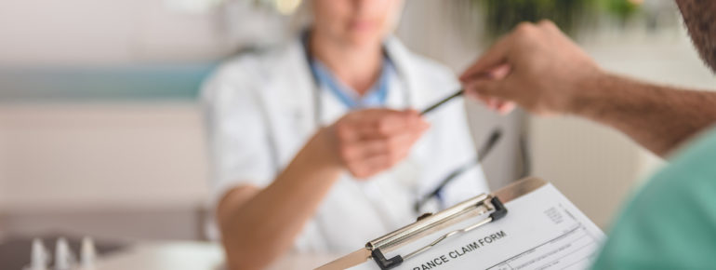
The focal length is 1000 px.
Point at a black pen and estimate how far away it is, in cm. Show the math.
Position in the image: (443, 101)
Edges: (420, 114), (464, 89)
Span in pixels = √((464 − 420)² + (114 − 89)²) = 51 px
True span ≈ 5.9 cm
Distance from the camera = focal length × true span / span in pixels = 1000 × 5.9 / 51 = 115.7 cm
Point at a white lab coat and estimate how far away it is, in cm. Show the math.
Position in the image: (285, 124)
Edges: (207, 113), (483, 177)
Span in pixels = √((483 − 207)² + (177 − 113)²) = 283 px
True span ≈ 45.5 cm
Distance from the camera = focal length × true span / span in pixels = 1000 × 45.5 / 283 = 160.8 cm
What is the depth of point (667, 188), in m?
0.67
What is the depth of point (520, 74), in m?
1.19
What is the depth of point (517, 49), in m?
1.20
